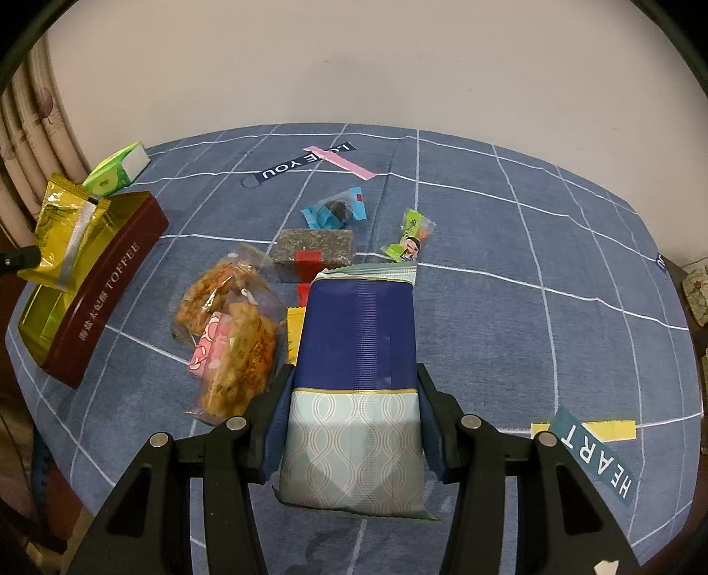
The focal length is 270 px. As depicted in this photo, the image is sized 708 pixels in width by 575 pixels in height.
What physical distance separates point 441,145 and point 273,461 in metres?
0.416

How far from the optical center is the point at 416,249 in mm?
210

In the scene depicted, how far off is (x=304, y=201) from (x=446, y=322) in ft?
0.610

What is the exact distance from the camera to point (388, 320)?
121 millimetres

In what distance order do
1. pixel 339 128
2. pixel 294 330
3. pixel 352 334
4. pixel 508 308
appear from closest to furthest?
pixel 352 334, pixel 294 330, pixel 508 308, pixel 339 128

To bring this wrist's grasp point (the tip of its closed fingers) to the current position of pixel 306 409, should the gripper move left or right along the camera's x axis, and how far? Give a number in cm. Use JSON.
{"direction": "left", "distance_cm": 1.9}

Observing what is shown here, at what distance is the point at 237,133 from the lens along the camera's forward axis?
15.89 inches

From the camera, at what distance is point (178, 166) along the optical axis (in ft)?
1.171

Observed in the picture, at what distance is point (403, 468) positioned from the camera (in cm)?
8.2

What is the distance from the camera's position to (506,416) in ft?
0.487

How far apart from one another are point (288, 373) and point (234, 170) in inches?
12.90

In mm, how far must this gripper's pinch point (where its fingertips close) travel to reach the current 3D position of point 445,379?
71

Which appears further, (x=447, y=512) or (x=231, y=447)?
(x=447, y=512)

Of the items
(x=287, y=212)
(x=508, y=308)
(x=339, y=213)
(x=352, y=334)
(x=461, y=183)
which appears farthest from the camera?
(x=461, y=183)

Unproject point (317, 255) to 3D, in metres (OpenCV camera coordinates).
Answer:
(-0.025, -0.032, 0.192)

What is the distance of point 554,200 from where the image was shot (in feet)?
0.906

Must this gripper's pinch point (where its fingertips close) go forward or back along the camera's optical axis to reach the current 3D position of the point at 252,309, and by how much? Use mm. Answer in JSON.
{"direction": "forward", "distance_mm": 28}

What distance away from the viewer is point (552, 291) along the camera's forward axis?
20.0 cm

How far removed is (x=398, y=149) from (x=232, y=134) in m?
0.315

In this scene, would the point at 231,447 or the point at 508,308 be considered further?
the point at 508,308

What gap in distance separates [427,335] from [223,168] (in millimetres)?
354

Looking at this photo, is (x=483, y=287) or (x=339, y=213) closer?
(x=483, y=287)

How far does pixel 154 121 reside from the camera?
0.408 meters

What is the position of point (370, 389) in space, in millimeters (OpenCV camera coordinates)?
(7, 34, 101)

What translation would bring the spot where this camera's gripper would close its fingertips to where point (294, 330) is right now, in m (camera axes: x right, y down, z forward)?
(-0.037, -0.018, 0.035)

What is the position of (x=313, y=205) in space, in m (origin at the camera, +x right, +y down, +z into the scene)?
(-0.036, -0.088, 0.242)

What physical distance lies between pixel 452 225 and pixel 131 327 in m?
0.321
